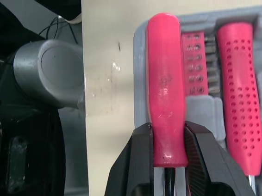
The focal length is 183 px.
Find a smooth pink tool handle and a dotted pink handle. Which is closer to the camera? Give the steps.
Smooth pink tool handle: pixel (166, 78), depth ≈ 9.5 cm
Dotted pink handle: pixel (236, 88), depth ≈ 12.0 cm
Depths: 9.5 < 12.0
Answer: smooth pink tool handle
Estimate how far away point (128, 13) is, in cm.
16.0
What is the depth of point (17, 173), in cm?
20.3
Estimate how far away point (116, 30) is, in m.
0.16
